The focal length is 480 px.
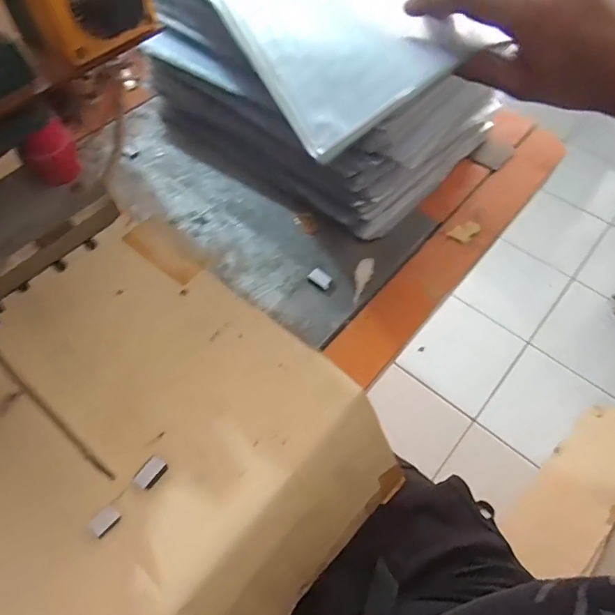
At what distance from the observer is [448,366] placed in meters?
1.335

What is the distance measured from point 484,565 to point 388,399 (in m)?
0.844

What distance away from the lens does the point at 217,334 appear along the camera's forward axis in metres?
0.422

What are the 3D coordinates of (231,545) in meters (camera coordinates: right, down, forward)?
(-0.054, 0.171, 0.344)

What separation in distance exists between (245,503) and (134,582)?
0.288 feet

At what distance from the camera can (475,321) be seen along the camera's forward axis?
1373 mm

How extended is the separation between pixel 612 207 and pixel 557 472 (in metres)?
0.952

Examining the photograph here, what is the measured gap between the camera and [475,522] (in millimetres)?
483

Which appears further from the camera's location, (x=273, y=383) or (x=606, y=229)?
(x=606, y=229)

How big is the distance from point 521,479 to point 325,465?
93.8 cm

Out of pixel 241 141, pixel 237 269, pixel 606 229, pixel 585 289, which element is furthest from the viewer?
pixel 606 229

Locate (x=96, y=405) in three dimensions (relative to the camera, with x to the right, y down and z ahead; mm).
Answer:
(-166, 77, 377)

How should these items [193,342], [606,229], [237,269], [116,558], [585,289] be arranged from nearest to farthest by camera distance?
[116,558] < [193,342] < [237,269] < [585,289] < [606,229]

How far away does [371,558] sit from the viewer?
1.419 ft

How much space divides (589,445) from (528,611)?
1.017 m

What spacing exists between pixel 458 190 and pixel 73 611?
1.676 feet

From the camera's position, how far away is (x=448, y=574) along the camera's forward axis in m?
0.440

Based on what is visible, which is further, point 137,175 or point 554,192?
point 554,192

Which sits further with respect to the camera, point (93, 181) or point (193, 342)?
point (193, 342)

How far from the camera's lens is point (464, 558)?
45.4cm

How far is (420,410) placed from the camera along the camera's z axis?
1268mm

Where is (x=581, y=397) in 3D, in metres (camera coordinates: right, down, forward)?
(0.783, 0.258, 1.369)

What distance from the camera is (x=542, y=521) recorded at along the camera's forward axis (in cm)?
102.9
